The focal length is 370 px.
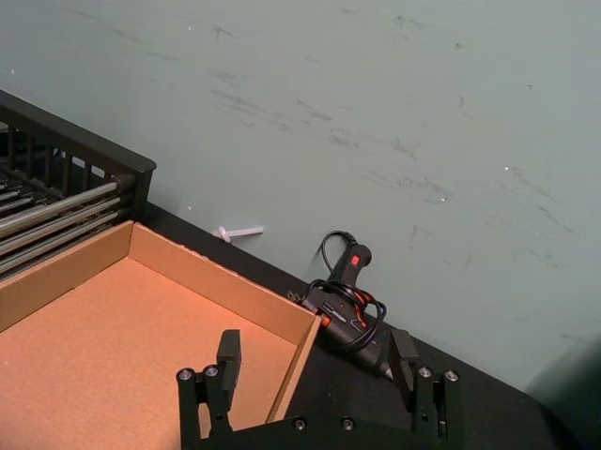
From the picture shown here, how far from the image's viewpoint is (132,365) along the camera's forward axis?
26.5 centimetres

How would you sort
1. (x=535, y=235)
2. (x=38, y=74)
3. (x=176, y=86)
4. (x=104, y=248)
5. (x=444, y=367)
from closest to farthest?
1. (x=104, y=248)
2. (x=535, y=235)
3. (x=444, y=367)
4. (x=176, y=86)
5. (x=38, y=74)

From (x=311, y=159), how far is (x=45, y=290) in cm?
26.5

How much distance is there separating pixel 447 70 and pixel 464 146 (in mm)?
70

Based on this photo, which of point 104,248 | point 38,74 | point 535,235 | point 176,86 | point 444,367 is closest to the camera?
point 104,248

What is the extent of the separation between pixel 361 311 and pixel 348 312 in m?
0.014

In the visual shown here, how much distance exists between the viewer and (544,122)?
32.0 centimetres

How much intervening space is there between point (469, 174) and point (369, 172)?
0.095 meters

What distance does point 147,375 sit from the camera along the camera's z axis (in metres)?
0.263

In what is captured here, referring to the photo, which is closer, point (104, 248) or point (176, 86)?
point (104, 248)

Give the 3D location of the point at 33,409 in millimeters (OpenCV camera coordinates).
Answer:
(-160, 106, 218)

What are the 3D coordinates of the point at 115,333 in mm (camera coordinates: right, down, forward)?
(-145, 79, 283)

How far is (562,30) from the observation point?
0.973 ft

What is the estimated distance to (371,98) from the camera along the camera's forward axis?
14.09 inches

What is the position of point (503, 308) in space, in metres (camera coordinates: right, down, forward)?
(0.211, 0.082, 0.385)

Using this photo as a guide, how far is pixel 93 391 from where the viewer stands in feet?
0.784

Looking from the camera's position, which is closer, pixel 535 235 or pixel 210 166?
pixel 535 235

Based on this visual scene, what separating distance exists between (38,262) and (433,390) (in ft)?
0.915

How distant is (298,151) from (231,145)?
8.0 centimetres

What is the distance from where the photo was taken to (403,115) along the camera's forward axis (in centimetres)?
35.4

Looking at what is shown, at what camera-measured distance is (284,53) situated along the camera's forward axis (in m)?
0.369

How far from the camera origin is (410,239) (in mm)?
392

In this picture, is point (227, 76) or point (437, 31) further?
point (227, 76)
